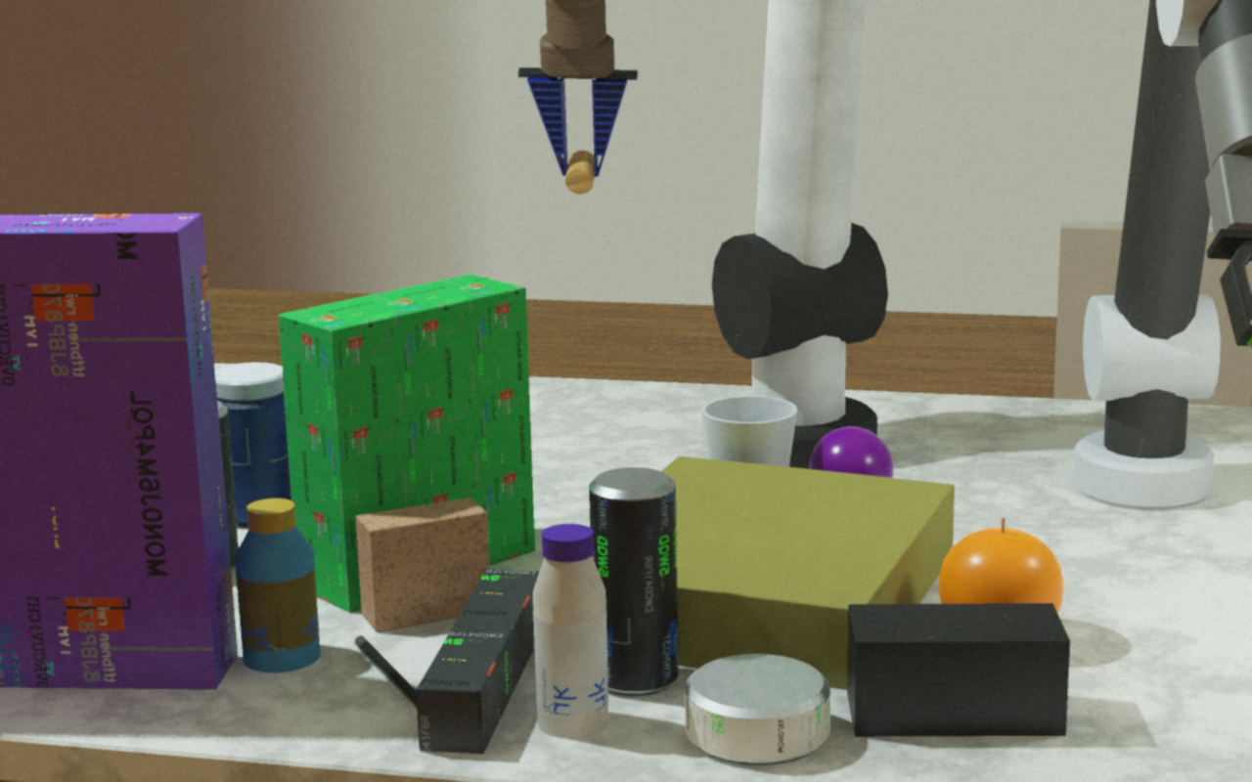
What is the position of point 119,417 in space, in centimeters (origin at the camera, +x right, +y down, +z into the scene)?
(-30.5, 1.6, 120.2)

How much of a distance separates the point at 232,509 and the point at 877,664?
519mm

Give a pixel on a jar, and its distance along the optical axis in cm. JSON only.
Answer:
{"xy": [255, 432], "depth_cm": 150.8}

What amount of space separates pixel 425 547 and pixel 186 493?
18.3 cm

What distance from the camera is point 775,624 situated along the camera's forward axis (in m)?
1.235

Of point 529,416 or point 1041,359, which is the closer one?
point 529,416

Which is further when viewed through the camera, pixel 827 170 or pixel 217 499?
pixel 827 170

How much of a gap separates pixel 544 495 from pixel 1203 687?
56.8cm

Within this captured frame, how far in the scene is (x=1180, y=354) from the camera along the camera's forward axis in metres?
1.505

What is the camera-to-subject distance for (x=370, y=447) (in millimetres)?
1349

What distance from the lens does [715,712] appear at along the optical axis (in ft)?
3.713

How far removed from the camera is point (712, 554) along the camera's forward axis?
1.306 m

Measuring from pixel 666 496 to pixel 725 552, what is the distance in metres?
0.127

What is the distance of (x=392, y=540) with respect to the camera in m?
1.319

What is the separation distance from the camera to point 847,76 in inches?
60.98

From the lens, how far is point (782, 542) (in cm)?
132.6

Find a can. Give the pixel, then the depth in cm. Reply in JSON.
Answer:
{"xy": [638, 576], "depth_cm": 120.1}

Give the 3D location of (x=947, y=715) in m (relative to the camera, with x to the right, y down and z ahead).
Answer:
(0.187, 0.189, 1.162)
